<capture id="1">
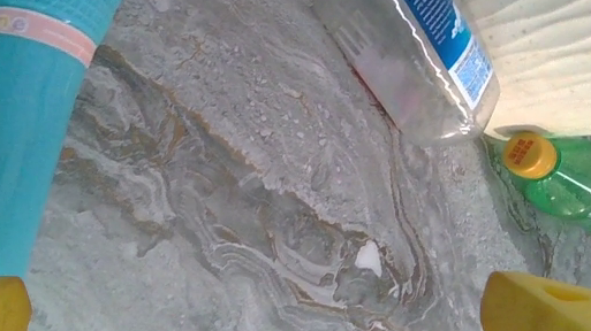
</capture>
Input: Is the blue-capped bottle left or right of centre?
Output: right
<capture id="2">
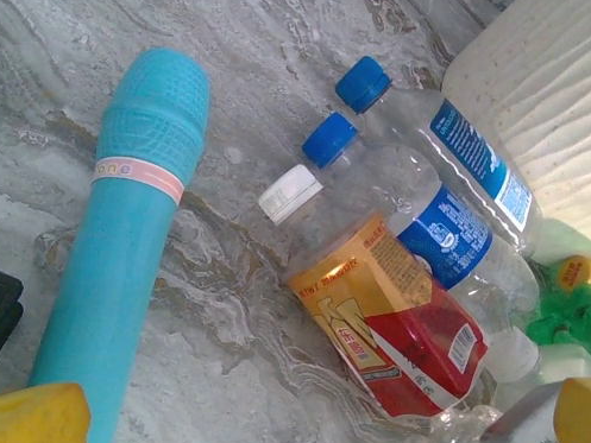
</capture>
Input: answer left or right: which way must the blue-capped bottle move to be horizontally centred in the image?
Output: left
